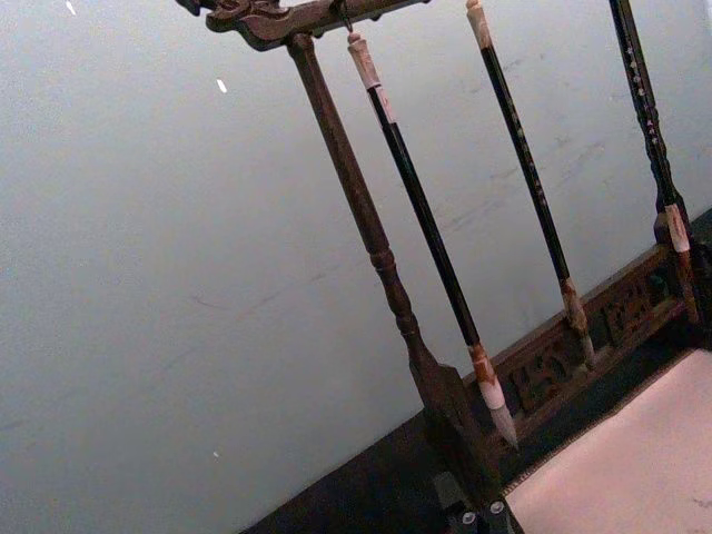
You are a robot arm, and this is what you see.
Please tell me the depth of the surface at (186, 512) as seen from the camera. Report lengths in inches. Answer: 14.9 in
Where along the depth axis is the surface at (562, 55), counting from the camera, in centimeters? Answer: 43.8 cm
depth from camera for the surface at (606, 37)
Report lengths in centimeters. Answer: 45.3 cm
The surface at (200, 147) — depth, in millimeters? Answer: 341 mm
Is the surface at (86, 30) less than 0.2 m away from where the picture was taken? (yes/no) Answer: no
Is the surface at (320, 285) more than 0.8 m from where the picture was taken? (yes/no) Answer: no
